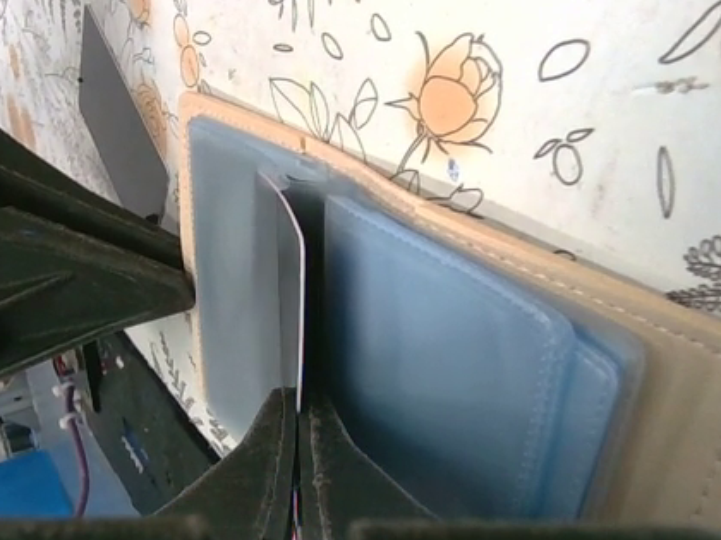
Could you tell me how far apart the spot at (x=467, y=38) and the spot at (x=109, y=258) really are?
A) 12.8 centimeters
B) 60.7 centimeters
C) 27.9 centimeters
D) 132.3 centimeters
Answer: A) 12.8 centimeters
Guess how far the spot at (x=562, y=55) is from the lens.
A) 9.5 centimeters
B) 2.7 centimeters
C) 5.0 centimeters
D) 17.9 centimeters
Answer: A) 9.5 centimeters
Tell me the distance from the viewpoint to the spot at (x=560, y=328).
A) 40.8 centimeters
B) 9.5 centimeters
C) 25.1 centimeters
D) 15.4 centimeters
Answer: B) 9.5 centimeters
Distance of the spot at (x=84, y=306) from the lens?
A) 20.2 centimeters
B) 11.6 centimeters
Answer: A) 20.2 centimeters
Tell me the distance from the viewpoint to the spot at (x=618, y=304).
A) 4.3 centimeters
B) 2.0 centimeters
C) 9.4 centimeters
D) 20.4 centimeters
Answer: C) 9.4 centimeters
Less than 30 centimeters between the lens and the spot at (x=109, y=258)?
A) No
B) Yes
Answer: B) Yes
